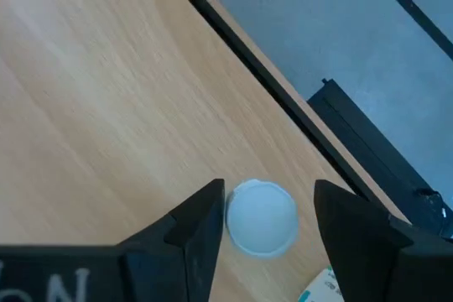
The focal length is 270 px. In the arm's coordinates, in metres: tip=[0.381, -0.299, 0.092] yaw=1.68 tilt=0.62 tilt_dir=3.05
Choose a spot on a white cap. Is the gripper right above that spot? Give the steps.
White cap: pixel (262, 216)
Going straight down, the gripper lands at: (270, 195)
Gap right in the picture ≈ -0.005 m
Gap up in the picture ≈ -0.009 m
Picture right, in the arm's axes = (cos(yaw), sin(yaw)) = (cos(1.68), sin(1.68)) = (-0.109, 0.994)
Picture up, in the arm's axes = (-sin(yaw), cos(yaw)) = (-0.994, -0.109)
Move = gap right · picture right + gap up · picture up = -0.005 · (-0.109, 0.994) + (-0.009) · (-0.994, -0.109) = (0.009, -0.004) m
Goal = tip + move = (0.381, -0.299) + (0.009, -0.004) = (0.390, -0.303) m
Distance to move = √(0.009² + (-0.004)²) = 0.010 m
Lined up (within 0.02 m)? 0.010 < 0.02, so yes
